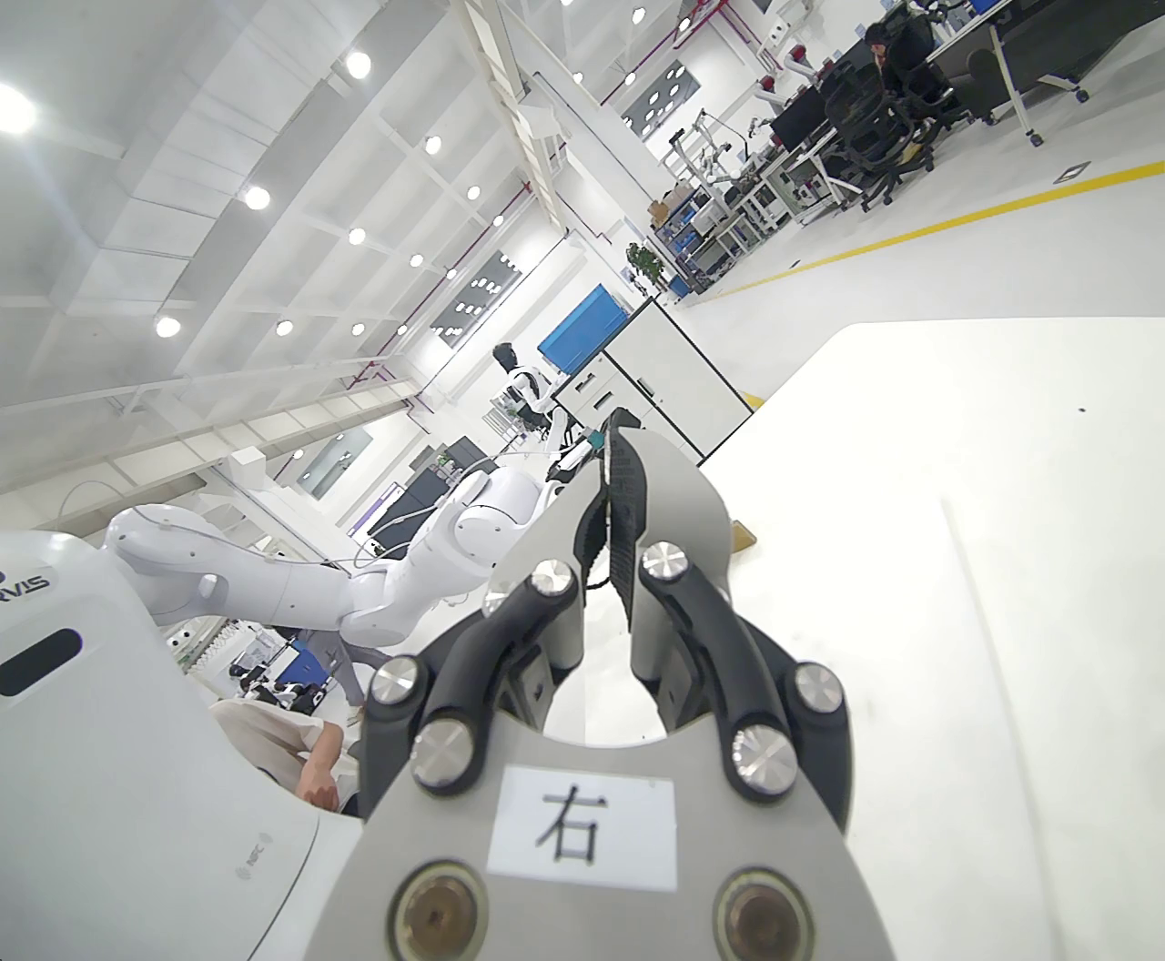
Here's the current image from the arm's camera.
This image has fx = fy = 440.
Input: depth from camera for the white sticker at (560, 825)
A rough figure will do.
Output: 0.05 metres
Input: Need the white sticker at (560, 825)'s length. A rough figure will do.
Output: 0.02 metres
